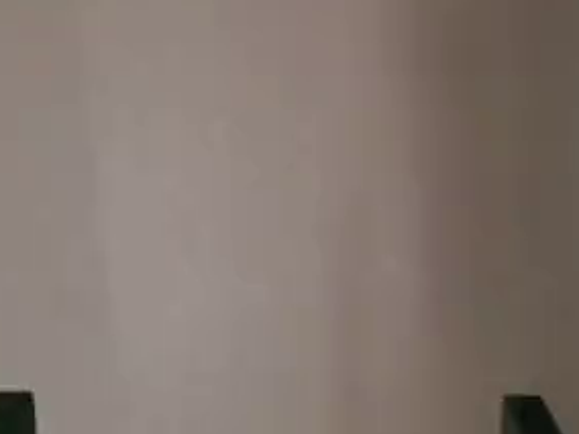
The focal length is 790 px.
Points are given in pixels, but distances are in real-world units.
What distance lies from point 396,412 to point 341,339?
7.2cm

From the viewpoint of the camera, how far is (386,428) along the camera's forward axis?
0.619m

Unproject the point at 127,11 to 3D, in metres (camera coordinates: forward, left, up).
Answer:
(0.562, 0.116, 0.148)

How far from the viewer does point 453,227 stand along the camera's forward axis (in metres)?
0.584

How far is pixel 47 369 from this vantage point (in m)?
0.622

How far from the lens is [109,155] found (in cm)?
58.5

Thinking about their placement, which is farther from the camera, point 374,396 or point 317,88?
point 374,396

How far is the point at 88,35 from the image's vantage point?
567mm

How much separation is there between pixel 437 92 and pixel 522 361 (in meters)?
0.215

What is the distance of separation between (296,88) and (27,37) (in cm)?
19.8

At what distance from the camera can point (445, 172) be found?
576 millimetres

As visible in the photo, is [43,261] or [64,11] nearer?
[64,11]

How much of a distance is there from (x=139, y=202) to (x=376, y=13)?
0.728ft

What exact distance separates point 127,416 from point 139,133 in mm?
220

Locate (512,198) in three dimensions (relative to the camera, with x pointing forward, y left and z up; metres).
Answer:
(0.578, -0.164, 0.014)

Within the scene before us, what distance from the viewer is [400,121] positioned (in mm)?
570

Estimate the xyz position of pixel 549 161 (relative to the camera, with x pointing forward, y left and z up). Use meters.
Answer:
(0.571, -0.190, 0.040)

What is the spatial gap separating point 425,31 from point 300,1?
0.301ft

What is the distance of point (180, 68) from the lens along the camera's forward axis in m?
0.569

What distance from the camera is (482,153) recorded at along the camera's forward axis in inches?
22.51

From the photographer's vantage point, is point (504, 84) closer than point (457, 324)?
Yes
